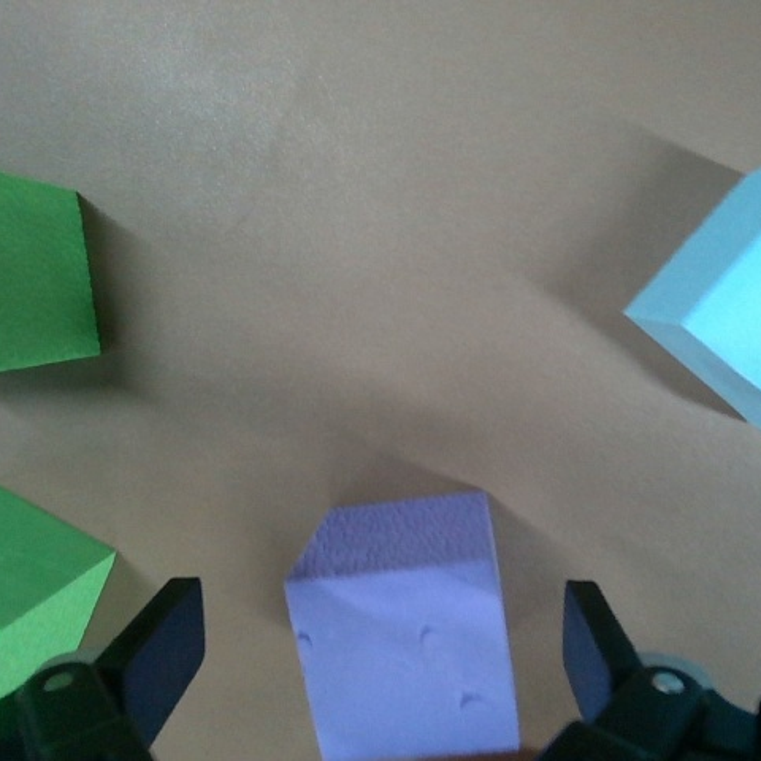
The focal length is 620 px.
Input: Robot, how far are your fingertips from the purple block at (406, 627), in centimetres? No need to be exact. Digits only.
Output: 1
